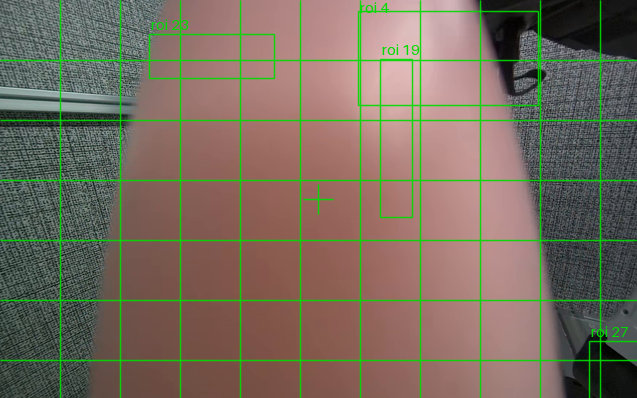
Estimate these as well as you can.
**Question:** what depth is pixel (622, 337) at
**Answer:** The depth is 23.8 centimetres.

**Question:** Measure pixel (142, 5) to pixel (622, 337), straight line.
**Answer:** Straight line: 87.7 centimetres.

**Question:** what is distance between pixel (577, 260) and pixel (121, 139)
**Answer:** It comes to 95.3 centimetres.

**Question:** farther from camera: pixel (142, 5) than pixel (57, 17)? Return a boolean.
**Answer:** True

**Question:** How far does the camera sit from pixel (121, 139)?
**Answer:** Depth: 50.3 centimetres.

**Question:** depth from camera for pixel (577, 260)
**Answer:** The depth is 47.9 centimetres.

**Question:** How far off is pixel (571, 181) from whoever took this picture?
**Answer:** Estimated at 46.4 centimetres.

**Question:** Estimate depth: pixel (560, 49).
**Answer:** I'd say 44.1 centimetres.

